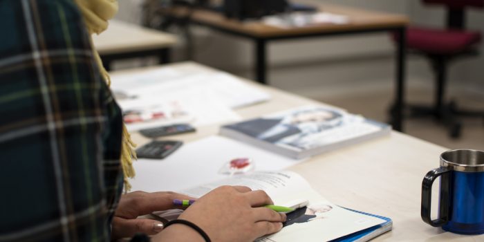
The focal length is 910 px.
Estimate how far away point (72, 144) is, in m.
0.99
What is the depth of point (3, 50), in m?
0.97
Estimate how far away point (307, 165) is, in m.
1.43
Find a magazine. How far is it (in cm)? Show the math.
Position in the image: (305, 131)
Opposite edges: (221, 133), (390, 128)
Apparent span = √((390 - 221)² + (133 - 128)²) = 169 px
Real span ≈ 28.7 cm
Distance from the camera = focal length · real span / apparent span = 910 · 28.7 / 169 = 154.5 cm
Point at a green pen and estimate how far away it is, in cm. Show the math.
Position in the image: (280, 208)
Opposite edges: (264, 206), (293, 210)
Apparent span = √((293 - 264)² + (210 - 206)²) = 29 px
Real span ≈ 4.0 cm
Distance from the camera = focal length · real span / apparent span = 910 · 4.0 / 29 = 125.5 cm
